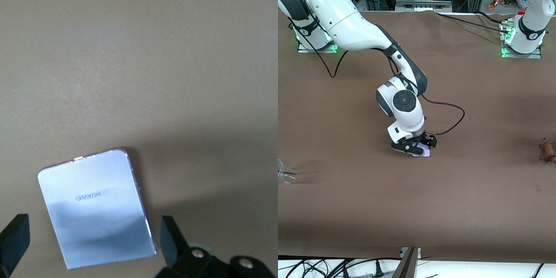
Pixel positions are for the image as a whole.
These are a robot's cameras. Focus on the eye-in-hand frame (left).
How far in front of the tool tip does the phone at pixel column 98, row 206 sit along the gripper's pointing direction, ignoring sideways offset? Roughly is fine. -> Approximately 1 cm.
